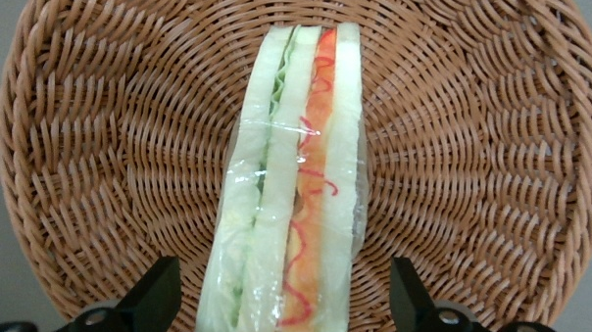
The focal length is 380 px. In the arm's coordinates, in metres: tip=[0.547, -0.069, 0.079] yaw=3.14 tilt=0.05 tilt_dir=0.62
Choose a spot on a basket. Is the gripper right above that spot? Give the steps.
Basket: at (142, 28)
Where the gripper would land: (288, 265)
Offset right in the image ≈ -0.082 m
Offset up in the image ≈ 0.106 m
Image right, in the arm's axes = (cos(yaw), sin(yaw)) = (cos(3.14), sin(3.14)) = (-1.000, 0.002)
Image up, in the arm's axes = (-sin(yaw), cos(yaw)) = (-0.002, -1.000)
Move = offset right · image right + offset up · image up = -0.082 · (-1.000, 0.002) + 0.106 · (-0.002, -1.000) = (0.082, -0.106) m
Goal = tip + move = (0.547, -0.069) + (0.082, -0.106) = (0.629, -0.175) m
Length of the move = √(0.082² + (-0.106)²) = 0.134 m
Lined up (within 0.02 m)? 0.134 ≥ 0.02, so no
